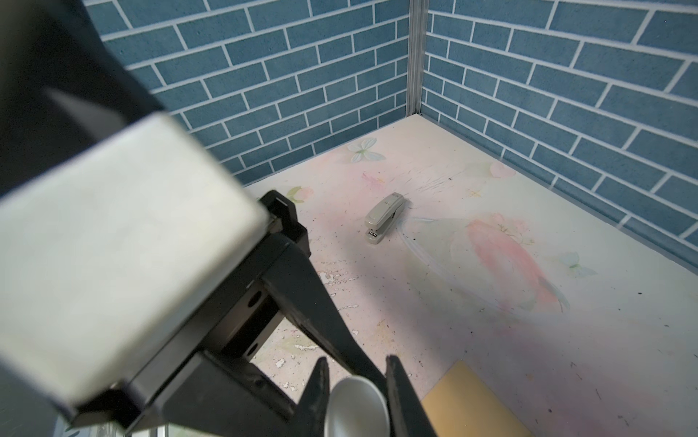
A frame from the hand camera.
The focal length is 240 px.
**Give the depth of the grey stapler at <385, 217> relative to the camera. [centimetres] Digits only.**
43.8

**Is the spot at <192, 39> more in the foreground than the spot at <343, 59>?**
yes

**If I'm looking through this camera, how far away is the spot at <549, 271>, in centimetres? Digits only.**
37.8

**In terms of distance to the camera, which is greater: the spot at <380, 34> or the spot at <508, 413>?**
spot at <380, 34>

**Camera distance of the spot at <278, 54>, in centimetres? Digits only.**
52.8

**is the spot at <478, 195> further away than 20 cm from cam**
yes

